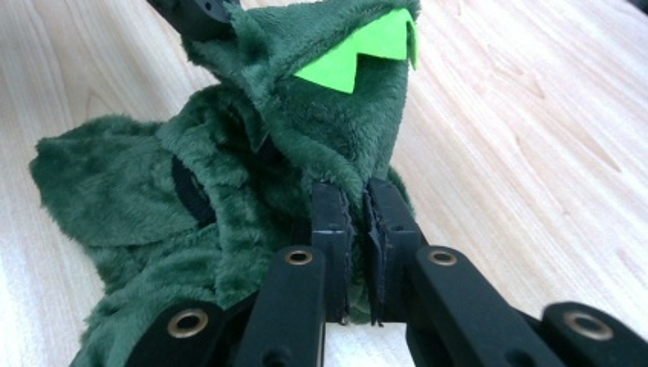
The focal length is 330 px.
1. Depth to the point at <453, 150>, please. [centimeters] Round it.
22cm
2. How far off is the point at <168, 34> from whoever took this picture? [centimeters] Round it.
23cm
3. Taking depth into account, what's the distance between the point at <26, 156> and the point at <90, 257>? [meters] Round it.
0.08m
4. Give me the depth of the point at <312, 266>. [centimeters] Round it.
7cm
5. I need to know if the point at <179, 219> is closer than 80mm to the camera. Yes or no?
No
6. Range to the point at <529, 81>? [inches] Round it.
10in
